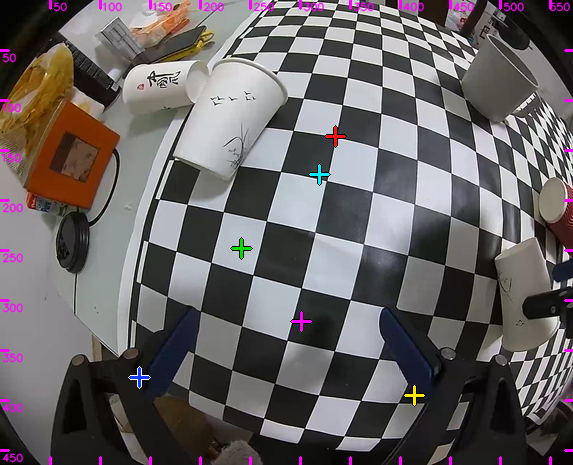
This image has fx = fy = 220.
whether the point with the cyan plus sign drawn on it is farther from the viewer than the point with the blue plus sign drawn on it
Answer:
Yes.
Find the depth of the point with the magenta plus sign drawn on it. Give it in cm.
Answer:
16.4 cm.
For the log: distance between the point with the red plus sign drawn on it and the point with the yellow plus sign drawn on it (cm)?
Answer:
25.2 cm.
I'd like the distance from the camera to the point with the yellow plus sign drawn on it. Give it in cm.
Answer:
14.2 cm.
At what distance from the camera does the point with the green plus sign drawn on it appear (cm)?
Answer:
17.7 cm.
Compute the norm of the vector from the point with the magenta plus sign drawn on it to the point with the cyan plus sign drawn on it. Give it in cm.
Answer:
11.9 cm.
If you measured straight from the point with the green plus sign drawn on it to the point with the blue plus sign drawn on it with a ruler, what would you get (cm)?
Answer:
13.1 cm.
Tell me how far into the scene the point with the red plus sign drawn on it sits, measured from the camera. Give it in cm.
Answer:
17.9 cm.
